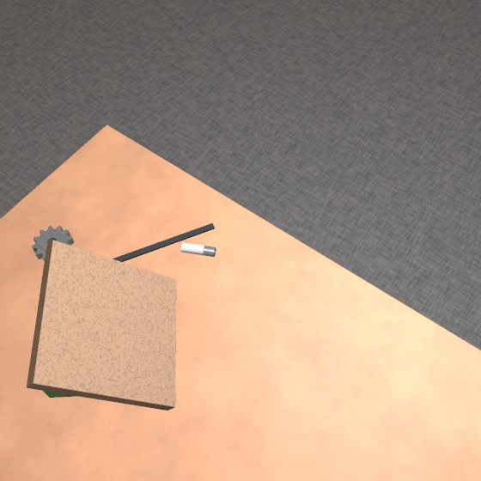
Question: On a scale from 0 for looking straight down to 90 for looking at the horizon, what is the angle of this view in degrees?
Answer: ~31 deg

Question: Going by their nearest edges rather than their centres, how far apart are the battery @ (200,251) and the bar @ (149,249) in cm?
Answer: ~1.0 cm

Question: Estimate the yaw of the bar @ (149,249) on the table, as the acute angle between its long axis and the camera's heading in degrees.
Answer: ~67 deg

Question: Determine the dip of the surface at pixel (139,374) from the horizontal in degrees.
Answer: ~41 deg

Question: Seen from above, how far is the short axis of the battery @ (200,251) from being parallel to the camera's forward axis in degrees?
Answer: ~10 deg

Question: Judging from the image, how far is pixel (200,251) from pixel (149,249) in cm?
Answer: ~7.7 cm

